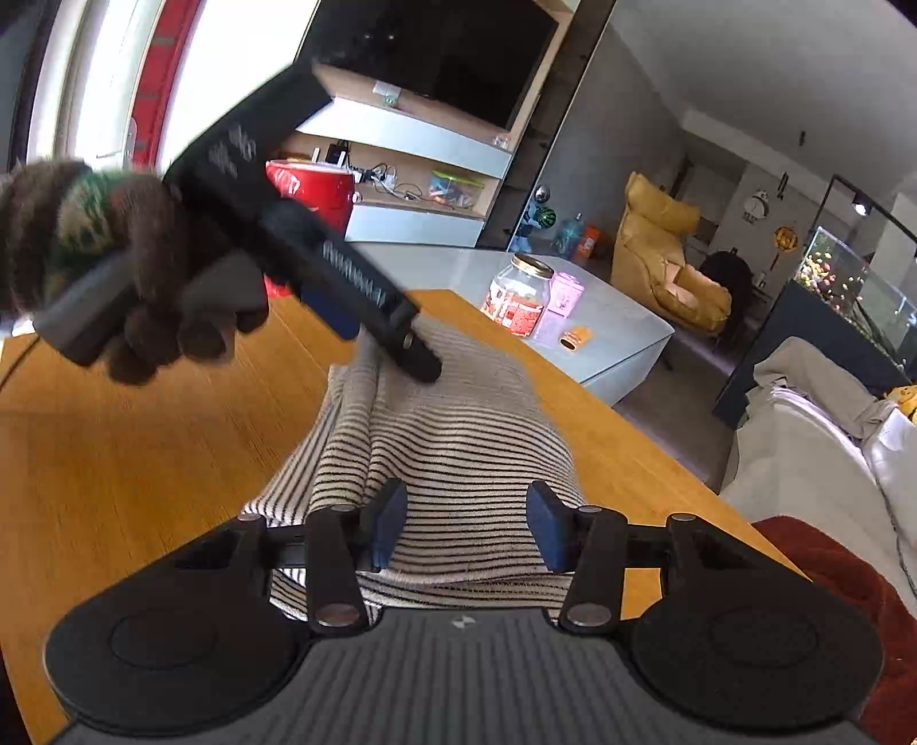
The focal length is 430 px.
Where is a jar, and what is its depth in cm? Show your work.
Location: (517, 298)
Edge pixels: (493, 278), (544, 307)
Size in the image = sqrt((544 - 493)^2 + (307 - 278)^2) = 59 px
True size: about 11.3 cm
Depth = focal length * true size / size in the image = 430 * 11.3 / 59 = 82.4 cm
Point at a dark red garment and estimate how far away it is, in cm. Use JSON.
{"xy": [803, 541], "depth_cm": 47.0}
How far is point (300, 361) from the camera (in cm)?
32.8
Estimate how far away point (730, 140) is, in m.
4.116
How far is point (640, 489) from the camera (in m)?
0.349
